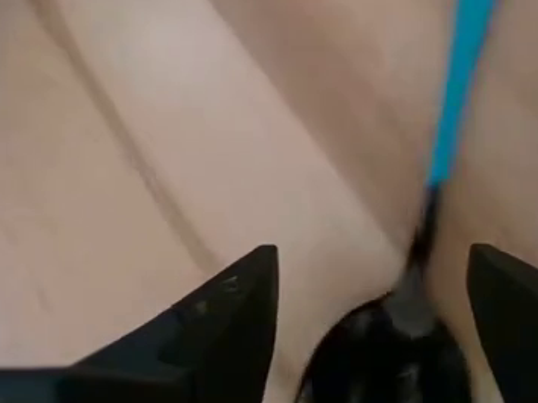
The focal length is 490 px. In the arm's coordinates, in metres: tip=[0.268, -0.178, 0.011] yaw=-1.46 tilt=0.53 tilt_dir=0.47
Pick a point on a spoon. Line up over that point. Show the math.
Spoon: pixel (425, 261)
Going straight down, the gripper lands at: (381, 273)
Offset right in the image ≈ 0.010 m
Offset up in the image ≈ 0.003 m
Image right, in the arm's axes = (cos(yaw), sin(yaw)) = (cos(-1.46), sin(-1.46)) = (0.111, -0.994)
Image up, in the arm's axes = (-sin(yaw), cos(yaw)) = (0.994, 0.111)
Move = offset right × image right + offset up × image up = 0.010 × (0.111, -0.994) + 0.003 × (0.994, 0.111) = (0.004, -0.010) m
Target = tip + move = (0.268, -0.178) + (0.004, -0.010) = (0.272, -0.188) m
Length of the move = √(0.004² + (-0.010)²) = 0.011 m
Lined up to begin with (within 0.02 m)? 0.011 < 0.02, so yes
